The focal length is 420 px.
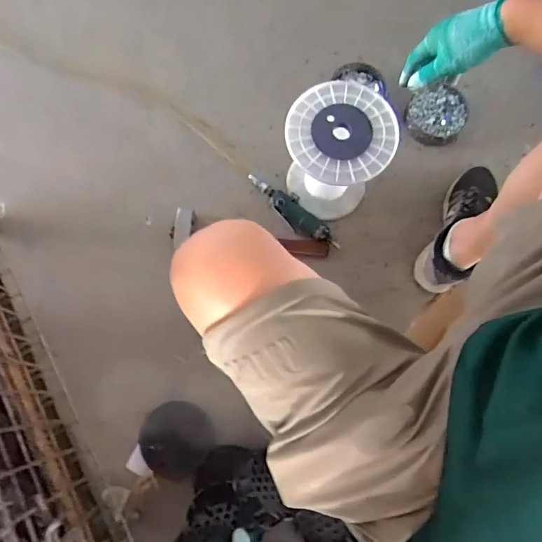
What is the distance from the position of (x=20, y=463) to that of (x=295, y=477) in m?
0.34

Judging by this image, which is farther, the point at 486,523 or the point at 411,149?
the point at 411,149

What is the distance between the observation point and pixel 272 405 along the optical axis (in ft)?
1.33

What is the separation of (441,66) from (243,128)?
494mm

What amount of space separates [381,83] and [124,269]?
687 mm

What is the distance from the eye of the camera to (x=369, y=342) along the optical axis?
1.424 ft

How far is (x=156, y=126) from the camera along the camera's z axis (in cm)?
98.6

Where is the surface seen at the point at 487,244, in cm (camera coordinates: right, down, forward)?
(36.8, -4.6, 72.1)

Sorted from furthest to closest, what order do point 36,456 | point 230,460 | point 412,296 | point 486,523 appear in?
point 412,296 → point 230,460 → point 36,456 → point 486,523

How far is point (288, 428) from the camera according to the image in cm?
40.3

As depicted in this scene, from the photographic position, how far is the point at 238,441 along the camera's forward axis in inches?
32.09

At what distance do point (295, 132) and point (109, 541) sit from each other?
0.72 metres

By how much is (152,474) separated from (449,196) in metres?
0.80

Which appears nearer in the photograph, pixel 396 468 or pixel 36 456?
pixel 396 468

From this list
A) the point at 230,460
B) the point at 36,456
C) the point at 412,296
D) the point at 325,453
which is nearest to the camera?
the point at 325,453

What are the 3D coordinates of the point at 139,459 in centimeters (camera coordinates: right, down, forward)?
(-24.9, 35.8, 80.3)

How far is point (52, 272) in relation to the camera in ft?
2.92

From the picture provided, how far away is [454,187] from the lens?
0.87 metres

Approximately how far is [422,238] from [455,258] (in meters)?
0.16

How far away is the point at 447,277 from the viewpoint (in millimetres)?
816

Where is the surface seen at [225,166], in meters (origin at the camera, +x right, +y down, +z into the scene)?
(-0.102, -0.234, 0.944)

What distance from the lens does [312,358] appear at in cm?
38.8
